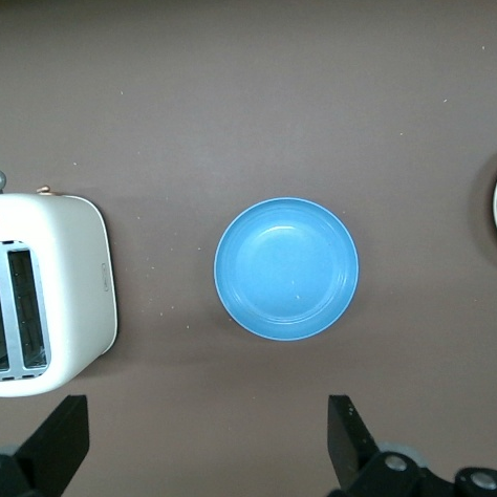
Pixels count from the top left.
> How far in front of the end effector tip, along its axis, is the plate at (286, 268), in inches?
Roughly 16.2 inches ahead of the tips.
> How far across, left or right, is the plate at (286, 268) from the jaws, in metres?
0.082 metres right, roughly.
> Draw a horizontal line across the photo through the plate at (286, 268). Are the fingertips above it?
No.
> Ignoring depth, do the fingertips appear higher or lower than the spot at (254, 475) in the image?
The fingertips are higher in the image.
